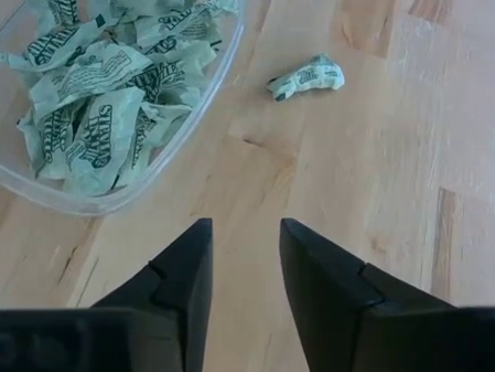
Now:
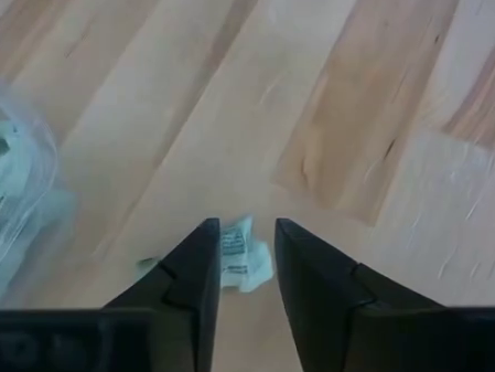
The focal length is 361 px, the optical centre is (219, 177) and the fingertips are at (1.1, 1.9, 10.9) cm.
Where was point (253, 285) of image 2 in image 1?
[338, 85]
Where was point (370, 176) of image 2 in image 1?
[379, 35]
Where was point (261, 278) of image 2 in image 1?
[341, 82]
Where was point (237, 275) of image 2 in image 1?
[332, 77]
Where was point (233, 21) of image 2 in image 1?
out of view
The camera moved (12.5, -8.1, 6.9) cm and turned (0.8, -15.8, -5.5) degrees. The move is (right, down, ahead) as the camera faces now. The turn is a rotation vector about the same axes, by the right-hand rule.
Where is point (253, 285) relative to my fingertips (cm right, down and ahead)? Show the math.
Same point in image 1: (338, 85)
Lens distortion: small
With the camera's turn undone = (338, 85) rotated by (-0.8, 15.8, 5.5) degrees = (472, 96)
Disparity in x = 472 - 253 = 219 px
Pixels from centre = 472 - 219 = 253 px
Depth = (focal length * move right - pixels from centre * move ahead) / disparity = (361 * 12.5 - 253 * 6.9) / 219 = (4512.5 - 1745.7) / 219 = 2766.8 / 219 = 12.6 cm
Right of the camera = (x - centre x) * depth / focal length = (253 - 219) * 12.6 / 361 = 1.2 cm
Down from the camera = (y - centre y) * depth / focal length = (285 - 177) * 12.6 / 361 = 3.8 cm
From the fingertips = (right, down, depth) - fingertips = (1.2, 3.8, 12.6) - (1.1, 1.9, 10.9) = (0.1, 1.9, 1.7) cm
If I closed now, would that point be between the fingertips? no
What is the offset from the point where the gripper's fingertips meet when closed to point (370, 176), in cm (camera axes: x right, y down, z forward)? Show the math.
Same point in image 1: (379, 35)
Lens distortion: small
With the camera's turn undone = (379, 35) rotated by (-0.8, 15.8, 5.5) degrees = (534, 38)
Disparity in x = 534 - 370 = 164 px
Pixels from centre = 534 - 219 = 315 px
Depth = (focal length * move right - pixels from centre * move ahead) / disparity = (361 * 12.5 - 315 * 6.9) / 164 = (4512.5 - 2173.5) / 164 = 2339 / 164 = 14.3 cm
Right of the camera = (x - centre x) * depth / focal length = (370 - 219) * 14.3 / 361 = 6.0 cm
Down from the camera = (y - centre y) * depth / focal length = (176 - 177) * 14.3 / 361 = 0.0 cm
From the fingertips = (right, down, depth) - fingertips = (6.0, 0.0, 14.3) - (1.1, 1.9, 10.9) = (4.9, -1.9, 3.4) cm
If I closed now, would that point be between the fingertips? no
